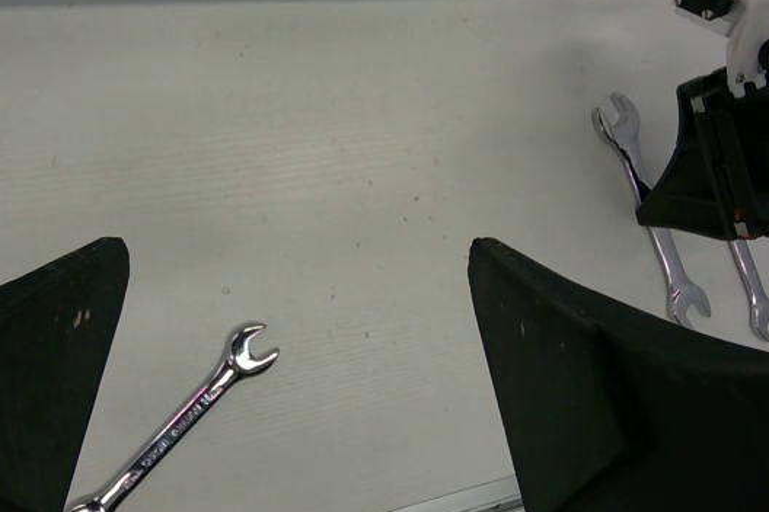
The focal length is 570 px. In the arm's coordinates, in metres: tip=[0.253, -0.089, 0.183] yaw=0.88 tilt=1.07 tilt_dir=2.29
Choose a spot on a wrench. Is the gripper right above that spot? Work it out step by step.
Wrench: at (105, 499)
Where the gripper would land: (219, 268)
Offset right in the picture ≈ -0.058 m
Offset up in the picture ≈ -0.122 m
Picture right, in the arm's axes = (cos(yaw), sin(yaw)) = (cos(0.88), sin(0.88)) = (0.637, 0.771)
Picture up, in the arm's axes = (-sin(yaw), cos(yaw)) = (-0.771, 0.637)
Move = offset right × picture right + offset up × picture up = -0.058 × (0.637, 0.771) + (-0.122) × (-0.771, 0.637) = (0.057, -0.122) m
Goal = tip + move = (0.253, -0.089) + (0.057, -0.122) = (0.310, -0.211) m
Length of the move = √(0.057² + (-0.122)²) = 0.135 m
Lined up (within 0.02 m)? 0.135 ≥ 0.02, so no
